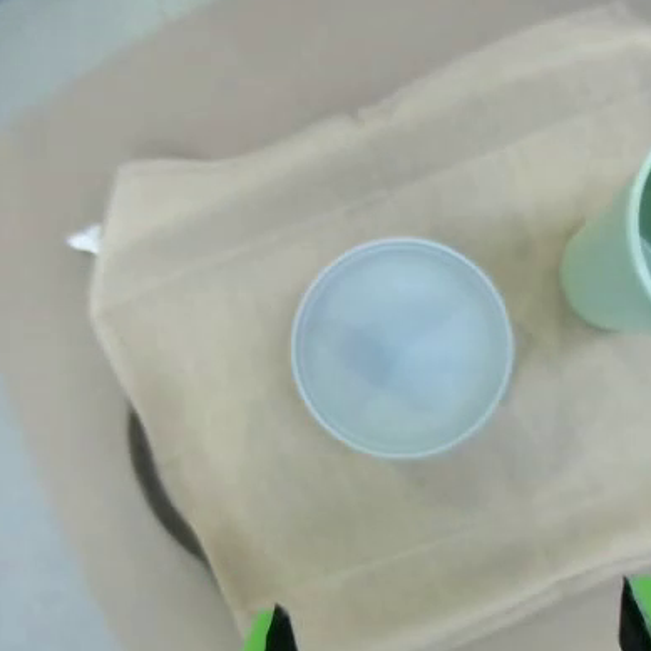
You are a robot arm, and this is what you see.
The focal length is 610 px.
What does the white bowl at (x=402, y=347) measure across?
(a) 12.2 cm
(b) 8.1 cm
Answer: a
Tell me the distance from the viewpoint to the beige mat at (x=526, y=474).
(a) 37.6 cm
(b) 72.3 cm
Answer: a
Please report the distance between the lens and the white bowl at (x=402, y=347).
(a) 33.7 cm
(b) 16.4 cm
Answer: a
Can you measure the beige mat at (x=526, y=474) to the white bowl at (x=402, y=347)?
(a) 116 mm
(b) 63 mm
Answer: a
